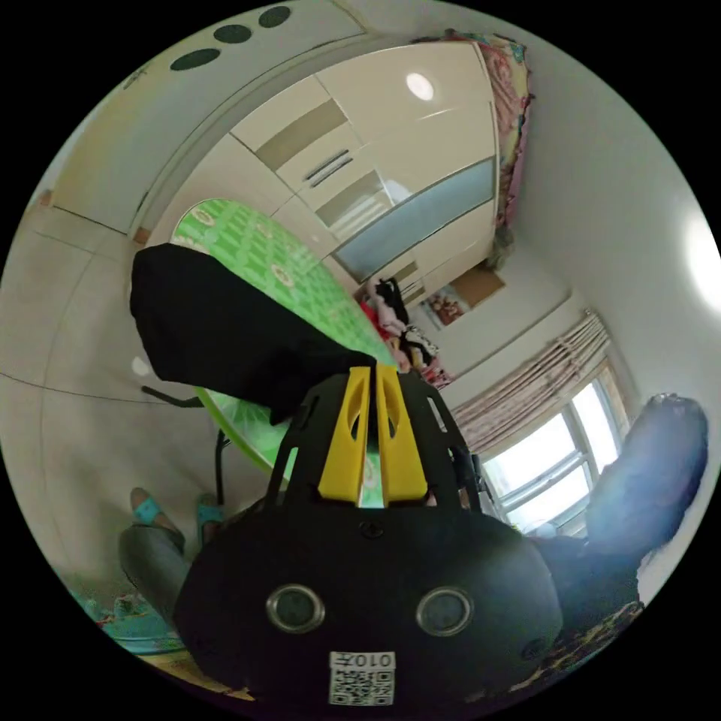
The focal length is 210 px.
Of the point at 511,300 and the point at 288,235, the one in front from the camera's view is the point at 288,235.
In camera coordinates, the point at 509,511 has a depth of 223 centimeters.
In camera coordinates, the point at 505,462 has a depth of 252 centimeters.
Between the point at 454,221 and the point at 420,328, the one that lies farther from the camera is the point at 420,328.
